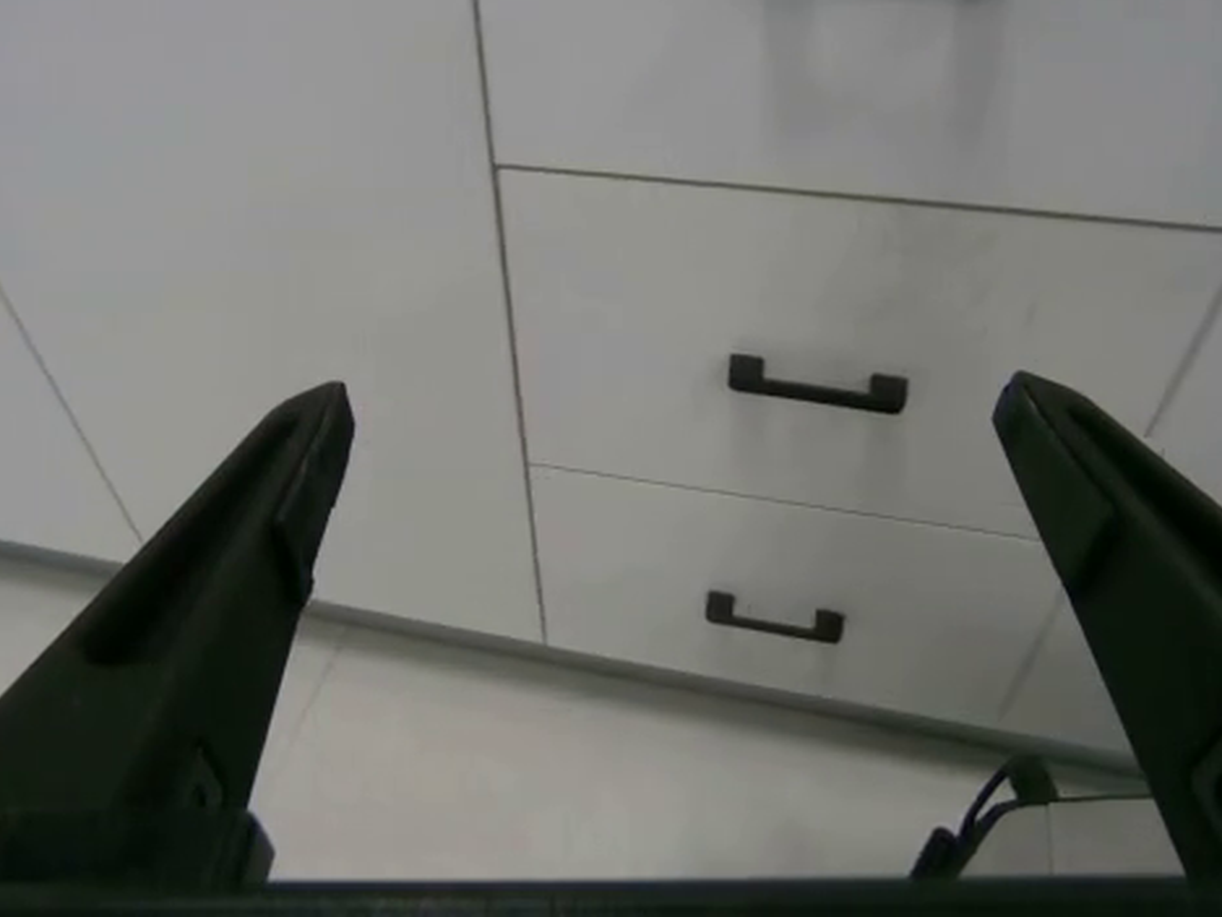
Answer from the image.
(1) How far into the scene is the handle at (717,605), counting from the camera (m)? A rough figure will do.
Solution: 0.62
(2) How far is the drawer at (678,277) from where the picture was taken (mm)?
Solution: 462
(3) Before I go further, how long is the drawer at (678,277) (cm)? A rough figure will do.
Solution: 35
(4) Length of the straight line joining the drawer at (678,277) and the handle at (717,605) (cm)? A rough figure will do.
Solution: 26
